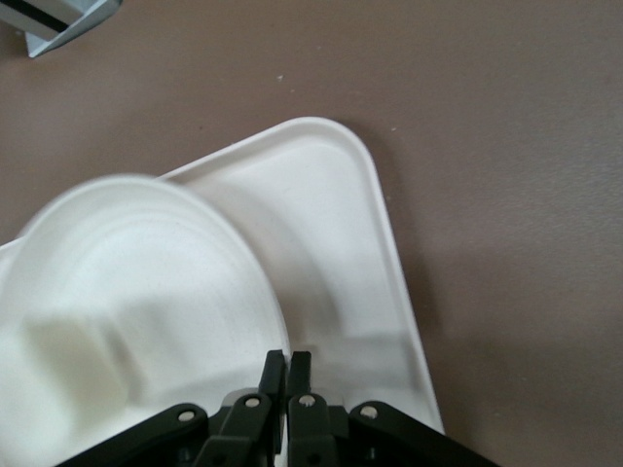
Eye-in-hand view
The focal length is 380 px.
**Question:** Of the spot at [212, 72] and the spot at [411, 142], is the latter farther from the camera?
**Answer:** no

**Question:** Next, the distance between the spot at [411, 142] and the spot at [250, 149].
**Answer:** 7.6 cm

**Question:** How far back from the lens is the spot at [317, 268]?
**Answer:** 17.1 cm

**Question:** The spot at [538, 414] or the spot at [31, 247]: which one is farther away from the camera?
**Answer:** the spot at [31, 247]

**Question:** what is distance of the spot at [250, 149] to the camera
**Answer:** 18.3 cm

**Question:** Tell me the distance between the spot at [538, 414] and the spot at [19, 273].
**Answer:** 24.5 cm

